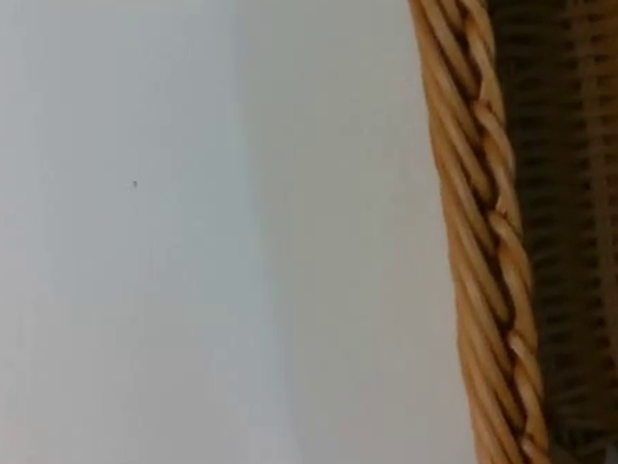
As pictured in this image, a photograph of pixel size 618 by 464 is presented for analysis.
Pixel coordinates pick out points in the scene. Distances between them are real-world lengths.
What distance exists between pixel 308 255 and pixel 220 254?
2.4 centimetres

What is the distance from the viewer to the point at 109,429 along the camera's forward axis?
0.222 m

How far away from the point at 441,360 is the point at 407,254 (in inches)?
1.25

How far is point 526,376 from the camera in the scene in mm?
173

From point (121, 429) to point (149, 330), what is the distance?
1.03 inches

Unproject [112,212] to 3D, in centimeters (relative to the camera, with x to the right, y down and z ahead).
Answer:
(-5.2, -0.5, 22.8)

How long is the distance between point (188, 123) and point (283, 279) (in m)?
0.050

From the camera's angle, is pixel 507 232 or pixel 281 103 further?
pixel 281 103

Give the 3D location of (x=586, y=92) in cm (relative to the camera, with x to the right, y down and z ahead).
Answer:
(8.0, -4.0, 24.5)

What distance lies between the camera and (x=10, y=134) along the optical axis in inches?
8.88

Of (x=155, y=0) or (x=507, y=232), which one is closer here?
(x=507, y=232)

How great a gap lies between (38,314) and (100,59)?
0.226 ft

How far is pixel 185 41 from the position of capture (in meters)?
0.236

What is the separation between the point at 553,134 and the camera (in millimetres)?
242

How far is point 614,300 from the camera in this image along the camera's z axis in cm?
24.2

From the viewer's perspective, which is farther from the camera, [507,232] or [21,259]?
[21,259]

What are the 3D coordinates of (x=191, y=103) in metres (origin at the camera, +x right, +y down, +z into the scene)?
(-0.032, -0.035, 0.235)

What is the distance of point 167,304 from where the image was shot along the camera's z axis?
0.228 meters

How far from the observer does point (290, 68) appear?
24.1 centimetres

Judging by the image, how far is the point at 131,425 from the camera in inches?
8.79

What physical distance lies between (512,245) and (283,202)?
0.080 metres
